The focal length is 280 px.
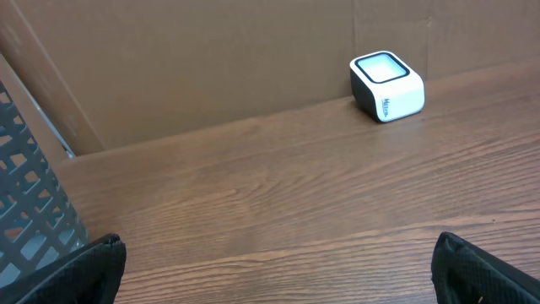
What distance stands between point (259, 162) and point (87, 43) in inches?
18.27

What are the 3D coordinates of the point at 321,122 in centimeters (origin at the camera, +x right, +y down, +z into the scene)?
(9.6, -6.0, 52.9)

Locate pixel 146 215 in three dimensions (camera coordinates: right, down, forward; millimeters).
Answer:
(-185, 93, 406)

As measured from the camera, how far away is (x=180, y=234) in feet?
1.165

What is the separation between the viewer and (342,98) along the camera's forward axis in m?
0.600

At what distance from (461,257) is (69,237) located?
346 millimetres

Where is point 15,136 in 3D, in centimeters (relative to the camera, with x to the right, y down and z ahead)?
(-23.3, -1.5, 24.8)

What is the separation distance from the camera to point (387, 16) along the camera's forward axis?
52.4 centimetres

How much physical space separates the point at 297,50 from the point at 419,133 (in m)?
0.291

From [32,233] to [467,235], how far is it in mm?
406

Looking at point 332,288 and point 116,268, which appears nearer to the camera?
point 116,268

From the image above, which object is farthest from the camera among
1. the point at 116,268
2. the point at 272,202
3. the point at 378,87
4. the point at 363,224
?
the point at 378,87

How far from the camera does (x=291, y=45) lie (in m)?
0.560

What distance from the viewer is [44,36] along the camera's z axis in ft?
1.886

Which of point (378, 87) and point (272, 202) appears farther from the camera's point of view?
point (378, 87)

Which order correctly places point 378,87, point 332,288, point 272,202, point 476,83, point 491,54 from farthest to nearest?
point 491,54
point 476,83
point 378,87
point 272,202
point 332,288

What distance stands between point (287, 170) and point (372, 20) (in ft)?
1.143

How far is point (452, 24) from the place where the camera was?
1.735 feet

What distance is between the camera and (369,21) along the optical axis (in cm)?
53.0

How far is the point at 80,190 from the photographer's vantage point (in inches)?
20.55

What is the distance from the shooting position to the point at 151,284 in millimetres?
299

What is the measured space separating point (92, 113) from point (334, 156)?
60.3 centimetres
